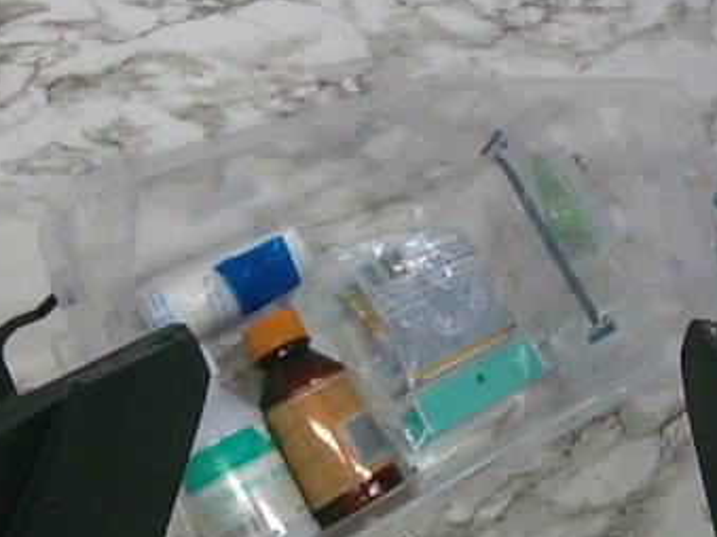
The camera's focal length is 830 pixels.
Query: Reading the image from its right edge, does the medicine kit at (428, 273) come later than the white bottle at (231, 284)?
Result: no
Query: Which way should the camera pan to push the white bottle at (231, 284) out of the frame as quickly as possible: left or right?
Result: right
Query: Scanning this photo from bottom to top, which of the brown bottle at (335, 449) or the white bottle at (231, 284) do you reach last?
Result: the white bottle
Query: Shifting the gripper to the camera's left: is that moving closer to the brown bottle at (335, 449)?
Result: yes
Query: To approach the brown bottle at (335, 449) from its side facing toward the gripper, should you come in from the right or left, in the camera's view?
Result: right
